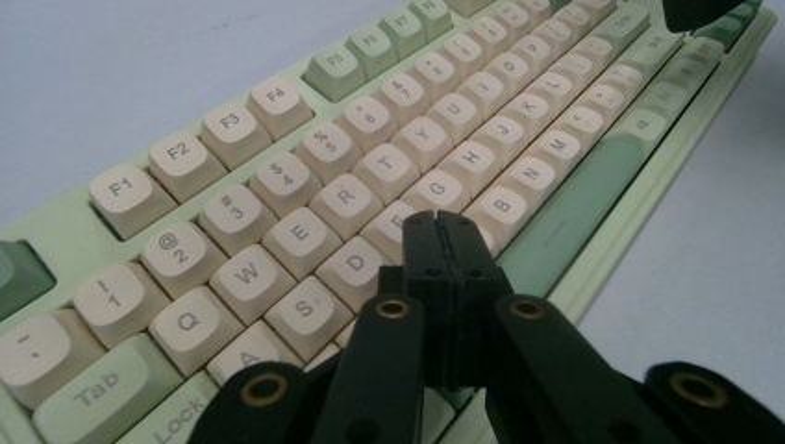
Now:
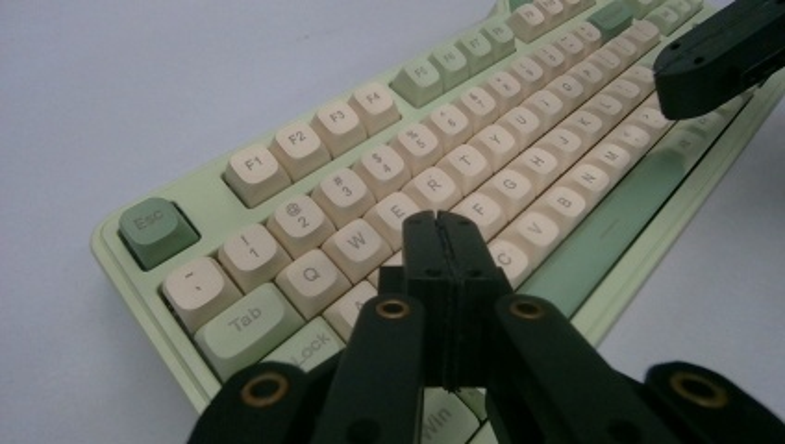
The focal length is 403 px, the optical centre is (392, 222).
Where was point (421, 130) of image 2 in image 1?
[333, 129]
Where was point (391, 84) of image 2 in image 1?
[304, 76]
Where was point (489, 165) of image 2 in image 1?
[415, 167]
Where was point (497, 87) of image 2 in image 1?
[426, 72]
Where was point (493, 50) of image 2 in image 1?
[424, 28]
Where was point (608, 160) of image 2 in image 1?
[554, 150]
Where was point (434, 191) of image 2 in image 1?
[345, 204]
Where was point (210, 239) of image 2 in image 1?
[67, 285]
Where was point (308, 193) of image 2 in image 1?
[193, 217]
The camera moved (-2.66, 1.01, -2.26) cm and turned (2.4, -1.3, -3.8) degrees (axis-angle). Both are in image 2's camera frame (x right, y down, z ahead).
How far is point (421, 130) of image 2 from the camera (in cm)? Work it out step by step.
Same point in image 1: (333, 129)
Lens distortion: small
Without the rotation = (333, 129) rotated by (-2.4, 1.3, 3.8) degrees = (348, 144)
Shift in x = 348 - 421 = -73 px
Pixels from centre = 348 - 392 = -44 px
Depth = (focal length * move right - pixels from centre * move ahead) / shift = (403 * (-2.66) - (-44) * (-2.26)) / (-73) = (-1071.98 - 99.44) / (-73) = -1171.42 / (-73) = 16.0 cm
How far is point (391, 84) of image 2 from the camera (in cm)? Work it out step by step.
Same point in image 1: (304, 76)
Lens distortion: small
Without the rotation = (304, 76) rotated by (-2.4, 1.3, 3.8) degrees = (324, 90)
Shift in x = 324 - 391 = -67 px
Pixels from centre = 324 - 392 = -68 px
Depth = (focal length * move right - pixels from centre * move ahead) / shift = (403 * (-2.66) - (-68) * (-2.26)) / (-67) = (-1071.98 - 153.68) / (-67) = -1225.66 / (-67) = 18.3 cm
